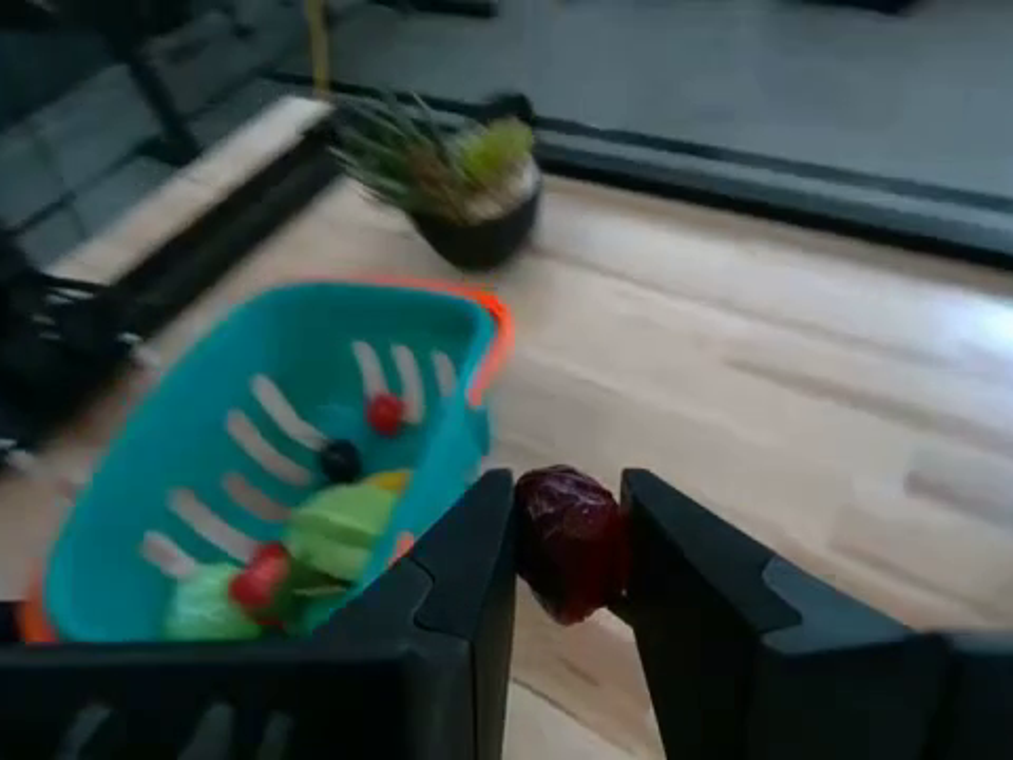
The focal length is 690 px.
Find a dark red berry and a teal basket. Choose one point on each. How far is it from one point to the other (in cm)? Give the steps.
Dark red berry: pixel (570, 541), depth ≈ 9.1 cm
Teal basket: pixel (235, 476), depth ≈ 39.1 cm
Difference in the image plane ≈ 16.9 cm
Depth difference = 39.1 - 9.1 = 30.0 cm
Straight-line distance = √(difference in the image plane² + depth difference²) = √(16.9² + 30.0²) = 34.4 cm
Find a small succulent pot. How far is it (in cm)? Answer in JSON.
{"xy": [456, 180], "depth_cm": 46.8}
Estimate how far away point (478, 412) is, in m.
0.326
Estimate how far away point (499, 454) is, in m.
0.410
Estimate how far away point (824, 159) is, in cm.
192.2
